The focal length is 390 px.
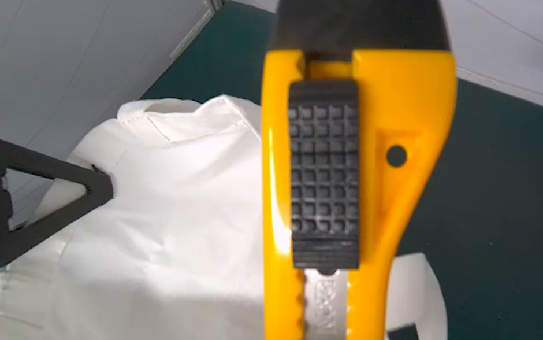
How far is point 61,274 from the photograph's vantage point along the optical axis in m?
0.247

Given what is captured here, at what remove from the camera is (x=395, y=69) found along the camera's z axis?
0.256 feet

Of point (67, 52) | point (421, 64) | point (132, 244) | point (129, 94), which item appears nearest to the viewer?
point (421, 64)

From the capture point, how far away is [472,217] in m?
0.453

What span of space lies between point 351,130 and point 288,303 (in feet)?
0.121

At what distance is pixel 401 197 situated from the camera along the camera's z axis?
0.259ft

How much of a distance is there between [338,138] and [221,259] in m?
0.219

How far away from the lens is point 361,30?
8.1 centimetres

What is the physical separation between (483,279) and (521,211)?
3.95 inches

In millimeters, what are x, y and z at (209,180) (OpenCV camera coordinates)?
(-39, 7, 267)

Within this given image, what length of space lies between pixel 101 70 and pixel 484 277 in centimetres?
60.6

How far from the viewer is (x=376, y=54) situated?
0.079m

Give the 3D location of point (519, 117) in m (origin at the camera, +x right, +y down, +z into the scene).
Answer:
(0.347, -0.068, 0.517)

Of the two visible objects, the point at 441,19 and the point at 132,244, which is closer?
the point at 441,19

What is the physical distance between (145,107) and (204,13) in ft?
1.881

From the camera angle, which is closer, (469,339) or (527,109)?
(469,339)

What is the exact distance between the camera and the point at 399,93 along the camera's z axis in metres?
0.078

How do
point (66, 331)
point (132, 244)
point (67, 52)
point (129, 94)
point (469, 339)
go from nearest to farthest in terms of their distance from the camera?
point (66, 331) → point (132, 244) → point (469, 339) → point (67, 52) → point (129, 94)

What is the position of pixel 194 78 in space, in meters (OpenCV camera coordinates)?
(-0.125, -0.142, 0.695)

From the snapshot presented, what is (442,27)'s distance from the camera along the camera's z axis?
3.10 inches

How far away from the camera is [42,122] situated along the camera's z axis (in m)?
0.604

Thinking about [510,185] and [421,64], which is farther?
[510,185]

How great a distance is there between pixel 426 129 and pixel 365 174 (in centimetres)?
1.5
